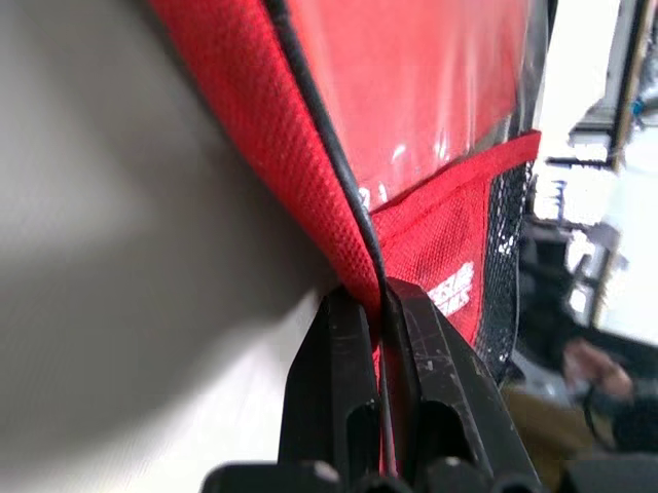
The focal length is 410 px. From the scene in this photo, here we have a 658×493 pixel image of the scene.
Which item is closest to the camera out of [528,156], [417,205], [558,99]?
[417,205]

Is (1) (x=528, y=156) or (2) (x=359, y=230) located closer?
(2) (x=359, y=230)

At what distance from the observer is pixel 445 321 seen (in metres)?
0.076

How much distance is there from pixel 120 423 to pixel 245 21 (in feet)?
0.255

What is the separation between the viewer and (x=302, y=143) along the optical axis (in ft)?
0.206

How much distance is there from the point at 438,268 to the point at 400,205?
39 millimetres

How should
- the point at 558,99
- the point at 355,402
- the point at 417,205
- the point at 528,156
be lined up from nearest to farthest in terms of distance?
the point at 355,402 < the point at 417,205 < the point at 528,156 < the point at 558,99

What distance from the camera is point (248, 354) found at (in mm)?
101

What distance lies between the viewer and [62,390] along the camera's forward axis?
0.074 m

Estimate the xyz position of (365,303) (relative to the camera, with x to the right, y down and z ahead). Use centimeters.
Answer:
(0.7, 1.1, 8.2)

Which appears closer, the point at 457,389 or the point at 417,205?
the point at 457,389

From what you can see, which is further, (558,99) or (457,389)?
(558,99)

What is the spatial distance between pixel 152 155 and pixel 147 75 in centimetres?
1.4

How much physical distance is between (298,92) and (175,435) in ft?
0.257

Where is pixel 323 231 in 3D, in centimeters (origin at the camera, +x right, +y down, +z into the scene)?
(-0.1, -0.3, 7.3)

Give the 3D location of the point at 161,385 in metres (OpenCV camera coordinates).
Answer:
(-0.035, 0.029, 0.085)

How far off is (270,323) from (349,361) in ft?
0.133

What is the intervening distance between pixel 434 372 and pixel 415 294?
0.020 meters

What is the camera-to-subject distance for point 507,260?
0.200m

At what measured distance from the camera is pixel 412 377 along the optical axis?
0.064 meters

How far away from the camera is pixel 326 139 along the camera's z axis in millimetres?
64

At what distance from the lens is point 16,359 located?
0.068 meters

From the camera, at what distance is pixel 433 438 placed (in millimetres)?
62
